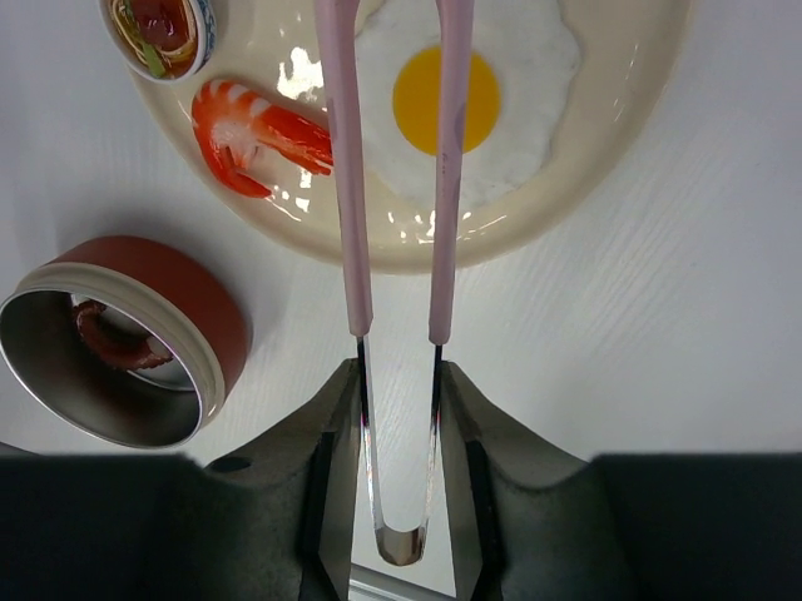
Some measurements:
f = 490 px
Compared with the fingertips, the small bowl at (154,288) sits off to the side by 0.116 metres to the left.
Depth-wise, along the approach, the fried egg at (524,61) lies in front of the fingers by 0.094 metres.
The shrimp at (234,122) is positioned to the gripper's left.
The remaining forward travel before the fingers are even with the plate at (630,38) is 0.095 metres.
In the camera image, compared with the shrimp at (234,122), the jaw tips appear lower.
